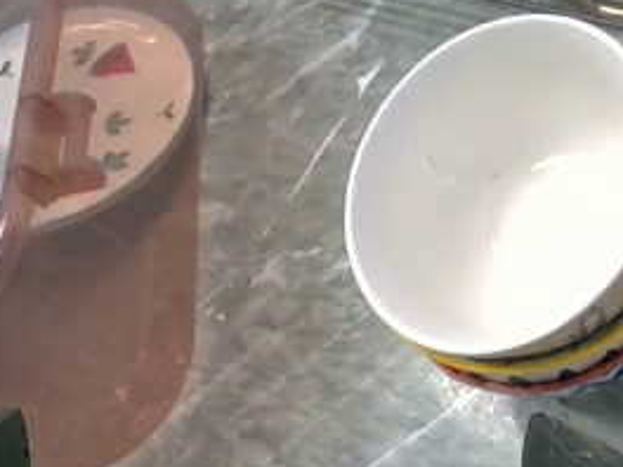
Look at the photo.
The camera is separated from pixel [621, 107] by 30.4 centimetres.
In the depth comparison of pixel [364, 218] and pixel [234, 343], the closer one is pixel [364, 218].
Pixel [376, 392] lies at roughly 43.7 centimetres from the camera.
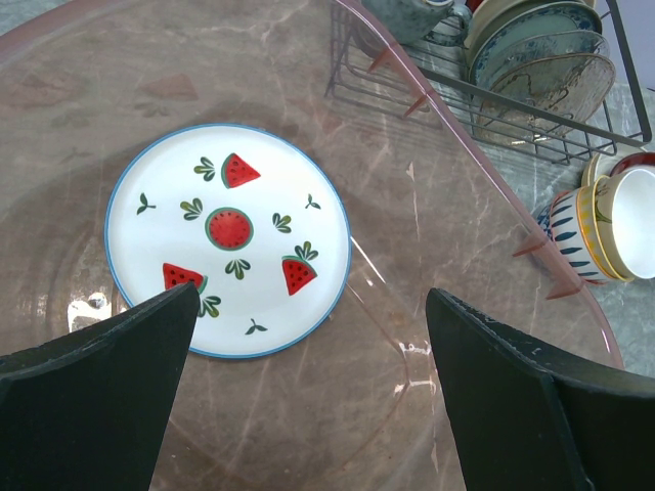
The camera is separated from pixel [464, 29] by 46.1 centimetres.
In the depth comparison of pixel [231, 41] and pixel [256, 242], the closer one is pixel [256, 242].
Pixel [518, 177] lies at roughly 53.8 centimetres from the camera.
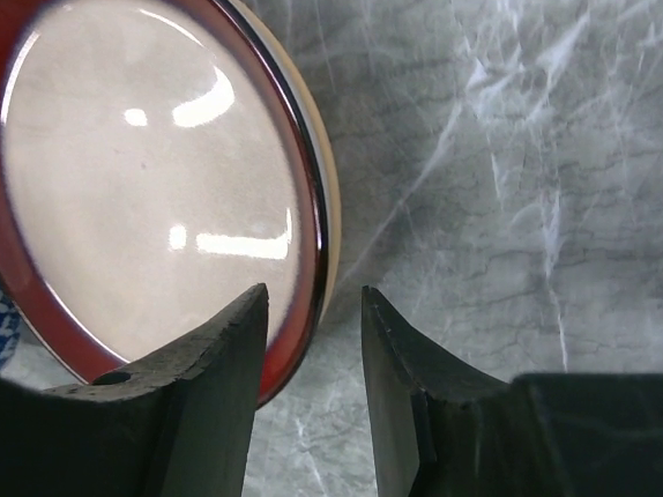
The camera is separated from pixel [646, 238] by 15.4 centimetres.
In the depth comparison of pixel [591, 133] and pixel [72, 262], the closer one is pixel [591, 133].
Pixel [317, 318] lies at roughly 17.1 centimetres from the camera.
